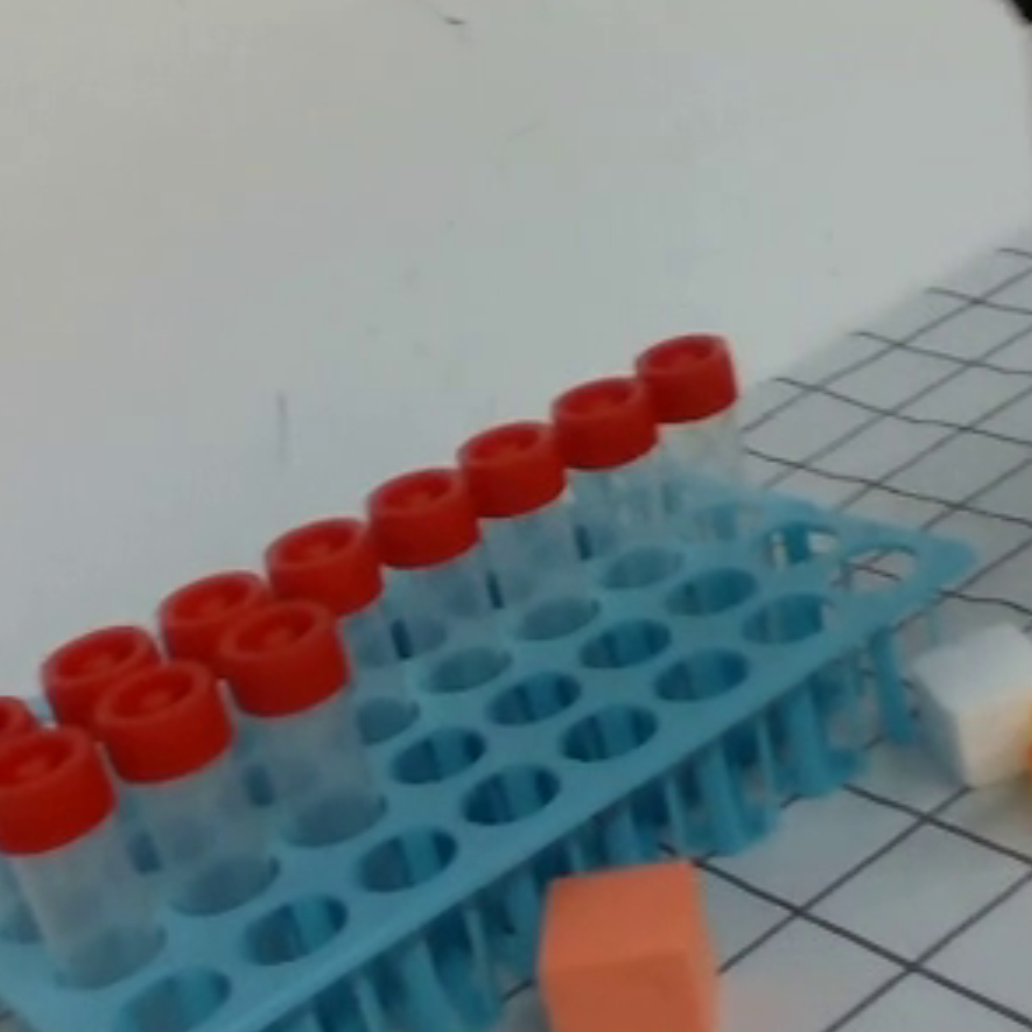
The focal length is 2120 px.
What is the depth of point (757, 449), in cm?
80.3
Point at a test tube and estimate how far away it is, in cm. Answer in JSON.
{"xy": [43, 785], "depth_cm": 46.0}
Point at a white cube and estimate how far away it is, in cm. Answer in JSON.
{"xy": [981, 680], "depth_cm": 56.2}
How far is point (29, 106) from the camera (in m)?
0.632
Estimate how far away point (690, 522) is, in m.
0.615
